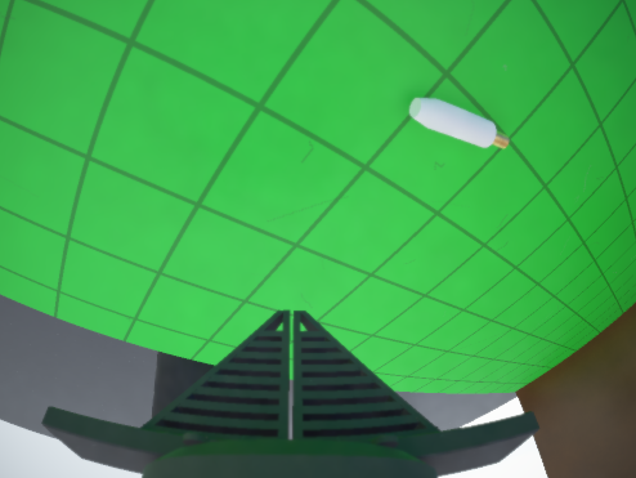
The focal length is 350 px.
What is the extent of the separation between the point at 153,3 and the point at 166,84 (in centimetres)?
2.5

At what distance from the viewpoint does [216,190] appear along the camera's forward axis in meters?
0.118

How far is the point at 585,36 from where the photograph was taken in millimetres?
93

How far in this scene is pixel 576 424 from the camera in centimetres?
37.6

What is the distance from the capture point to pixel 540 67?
0.102 m

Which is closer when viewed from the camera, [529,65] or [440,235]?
[529,65]

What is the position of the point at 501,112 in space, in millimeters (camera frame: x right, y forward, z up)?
(70, 114, 46)

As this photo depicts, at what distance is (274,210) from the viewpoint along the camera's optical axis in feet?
0.423

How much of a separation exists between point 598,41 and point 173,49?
0.159 m

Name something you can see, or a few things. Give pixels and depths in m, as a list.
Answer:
- plug (456, 123): 0.103 m

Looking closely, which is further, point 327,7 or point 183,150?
point 183,150

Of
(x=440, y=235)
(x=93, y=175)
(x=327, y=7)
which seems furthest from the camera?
(x=440, y=235)

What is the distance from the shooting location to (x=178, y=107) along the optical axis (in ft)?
0.309

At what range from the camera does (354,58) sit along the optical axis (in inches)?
3.68

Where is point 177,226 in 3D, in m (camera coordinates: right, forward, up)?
(-0.054, 0.126, 0.005)

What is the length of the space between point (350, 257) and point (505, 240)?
86mm

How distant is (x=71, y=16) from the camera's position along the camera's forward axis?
6.6 centimetres

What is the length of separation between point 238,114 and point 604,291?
1.194 feet
